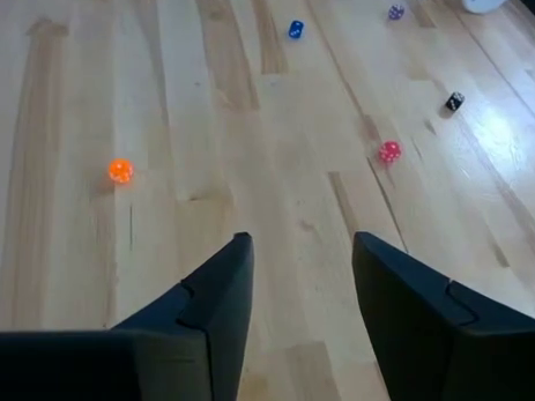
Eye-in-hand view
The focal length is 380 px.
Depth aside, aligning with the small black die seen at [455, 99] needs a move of 18.1 cm to the right and 0.5 cm up.
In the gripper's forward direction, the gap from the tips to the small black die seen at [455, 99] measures 31.5 cm.
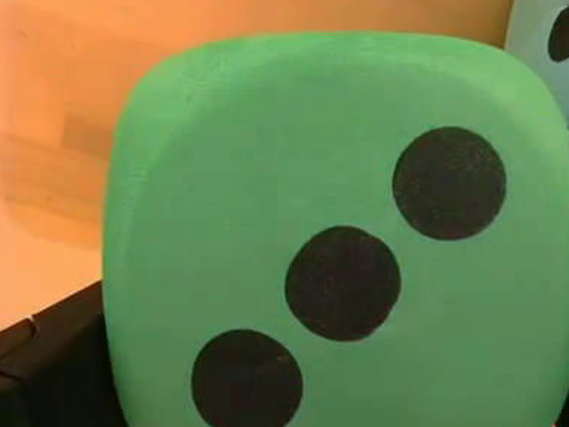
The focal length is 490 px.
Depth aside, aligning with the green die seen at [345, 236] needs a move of 0.4 cm to the left and 2.5 cm up.
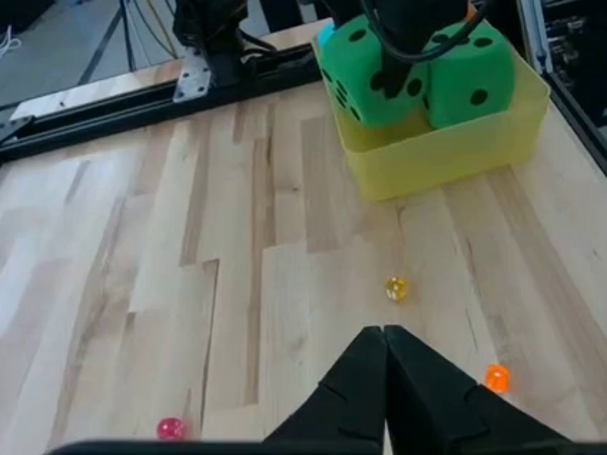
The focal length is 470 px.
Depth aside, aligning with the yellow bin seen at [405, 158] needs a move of 4.4 cm to the right and 0.3 cm up.
